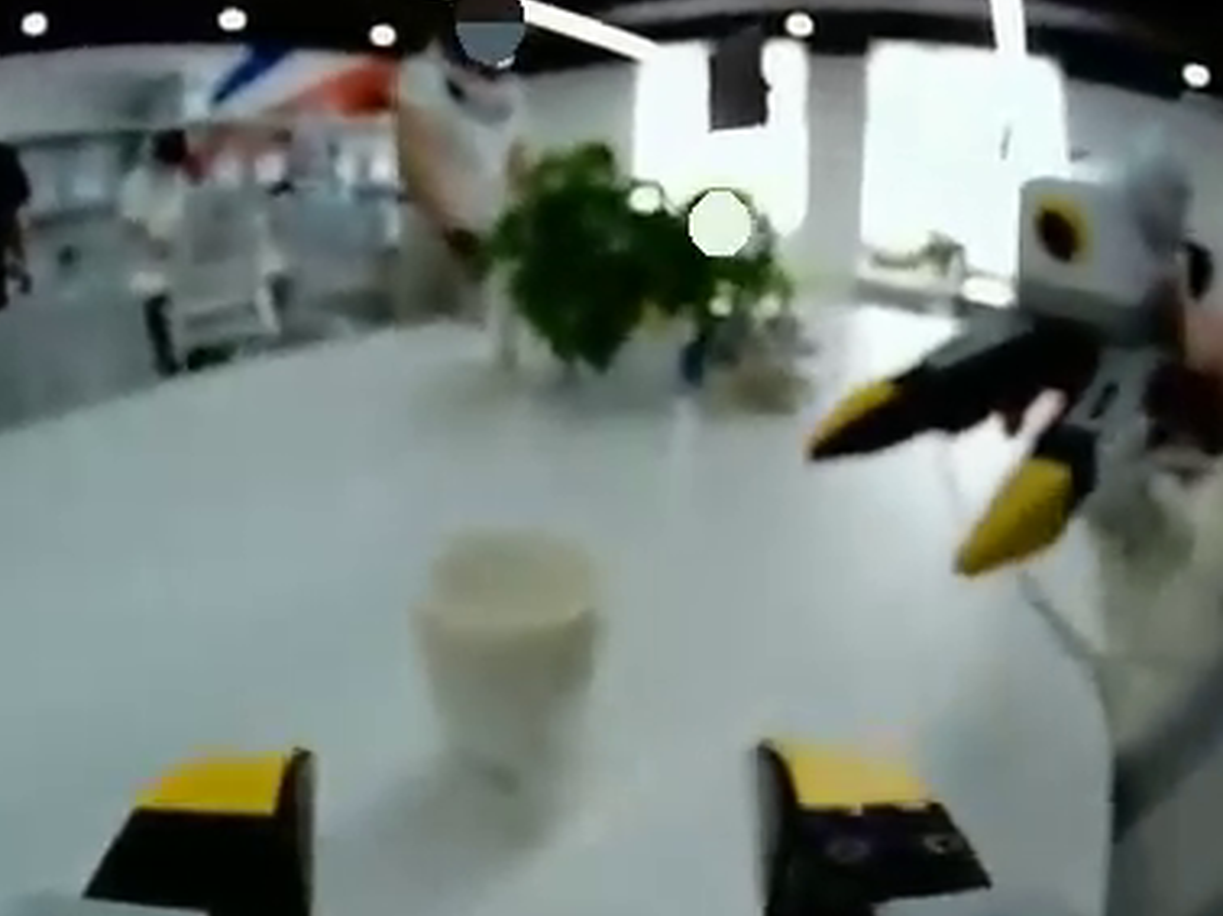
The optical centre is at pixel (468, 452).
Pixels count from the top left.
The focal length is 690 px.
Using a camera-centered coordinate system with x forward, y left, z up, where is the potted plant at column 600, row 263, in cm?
(74.9, -9.1, 22.0)
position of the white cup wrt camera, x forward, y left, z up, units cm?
(22.8, 0.4, -5.4)
